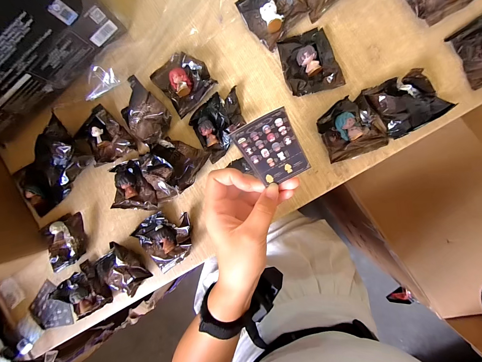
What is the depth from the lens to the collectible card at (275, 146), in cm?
18.0
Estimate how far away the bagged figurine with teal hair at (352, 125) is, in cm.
30.8
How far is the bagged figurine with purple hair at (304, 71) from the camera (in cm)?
31.8
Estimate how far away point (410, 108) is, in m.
0.28
